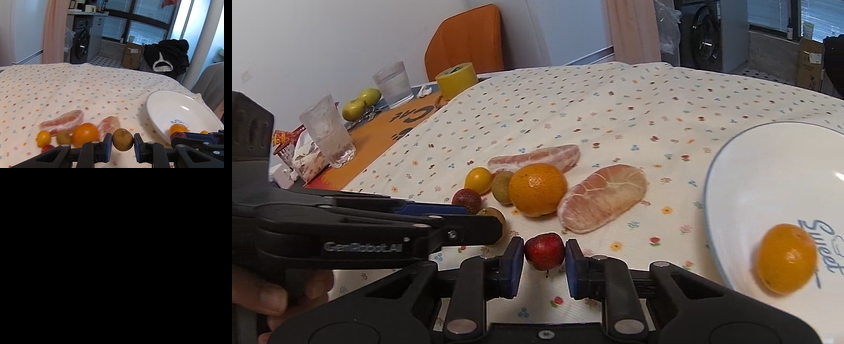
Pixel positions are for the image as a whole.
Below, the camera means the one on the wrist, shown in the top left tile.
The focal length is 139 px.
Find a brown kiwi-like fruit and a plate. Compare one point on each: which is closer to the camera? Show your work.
Brown kiwi-like fruit: pixel (122, 142), depth: about 13.5 cm
Plate: pixel (162, 109), depth: about 33.6 cm
Depths: 13.5 < 33.6
Answer: brown kiwi-like fruit
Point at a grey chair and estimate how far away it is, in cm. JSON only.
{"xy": [218, 80], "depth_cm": 96.7}
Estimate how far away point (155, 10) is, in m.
2.21
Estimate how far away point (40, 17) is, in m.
0.76
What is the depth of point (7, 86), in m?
0.28
